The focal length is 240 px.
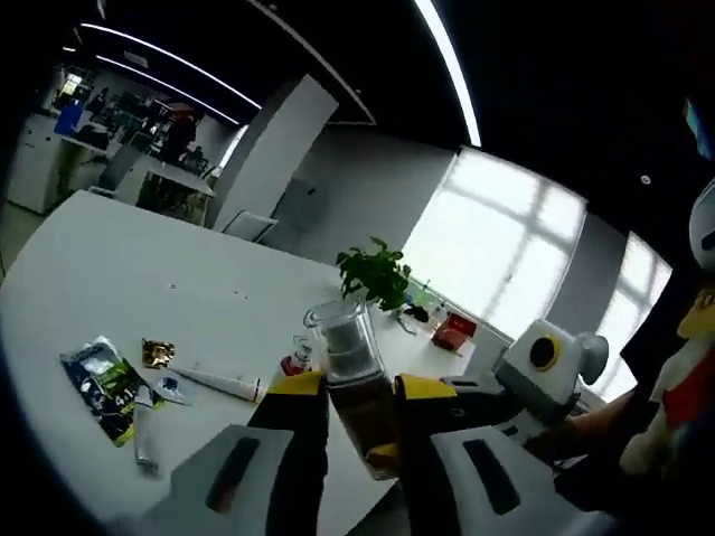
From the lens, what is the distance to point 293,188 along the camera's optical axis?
377.8 centimetres

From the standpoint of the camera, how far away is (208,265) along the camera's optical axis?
26.30 inches

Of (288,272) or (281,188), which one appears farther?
(281,188)

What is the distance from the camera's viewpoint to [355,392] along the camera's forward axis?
0.094 metres

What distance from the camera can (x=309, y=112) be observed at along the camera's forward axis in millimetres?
2600

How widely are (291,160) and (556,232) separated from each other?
3.360 meters

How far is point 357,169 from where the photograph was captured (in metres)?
3.235

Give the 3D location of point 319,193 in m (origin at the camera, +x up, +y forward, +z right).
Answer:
(1.145, 3.475, -0.585)

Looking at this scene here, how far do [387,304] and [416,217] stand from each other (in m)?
1.809

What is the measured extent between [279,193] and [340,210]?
0.899 m

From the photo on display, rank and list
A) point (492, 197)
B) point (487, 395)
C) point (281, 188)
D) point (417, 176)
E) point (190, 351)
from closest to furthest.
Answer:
point (487, 395), point (190, 351), point (492, 197), point (417, 176), point (281, 188)

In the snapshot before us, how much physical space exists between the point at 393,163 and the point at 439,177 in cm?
68.8

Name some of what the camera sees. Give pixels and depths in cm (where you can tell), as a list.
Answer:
- potted green plant (374, 272): 105.1 cm
- desk (100, 257)
- slim grey tube (141, 430)
- bottle (351, 381): 9.4 cm
- small gold foil packet (157, 353)

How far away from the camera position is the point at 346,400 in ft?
0.308

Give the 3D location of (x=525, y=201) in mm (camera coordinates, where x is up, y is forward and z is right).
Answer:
(740, 2089, 1870)

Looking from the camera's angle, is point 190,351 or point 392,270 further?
point 392,270

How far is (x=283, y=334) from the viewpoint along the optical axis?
1.909 feet

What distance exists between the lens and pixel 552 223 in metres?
1.897
